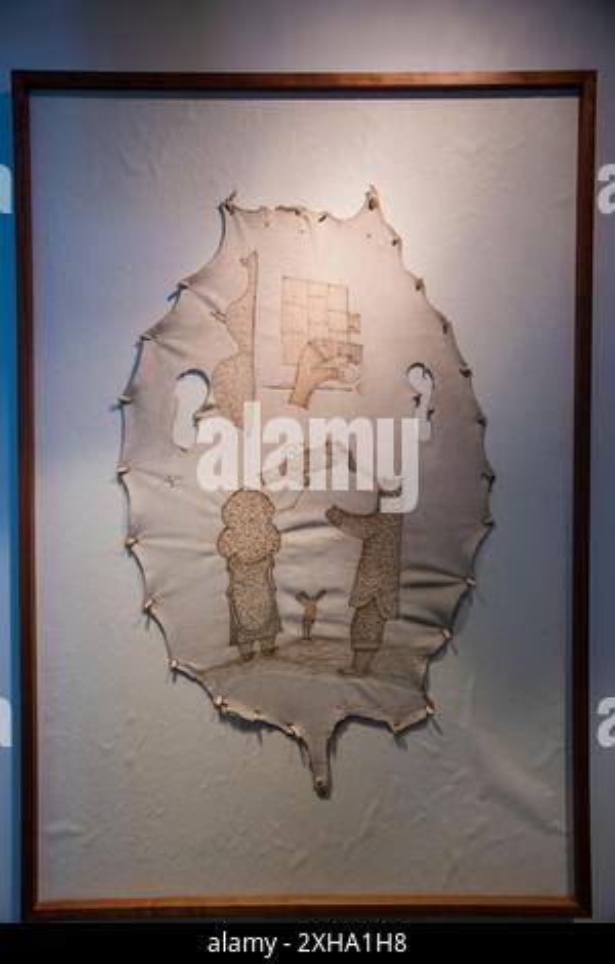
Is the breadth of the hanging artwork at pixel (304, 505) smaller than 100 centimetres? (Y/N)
Y
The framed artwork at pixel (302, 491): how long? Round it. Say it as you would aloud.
One hundred eight centimetres
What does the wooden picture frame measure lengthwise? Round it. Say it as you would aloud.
One hundred seven centimetres
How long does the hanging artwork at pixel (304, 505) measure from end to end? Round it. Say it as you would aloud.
Seventy-six centimetres
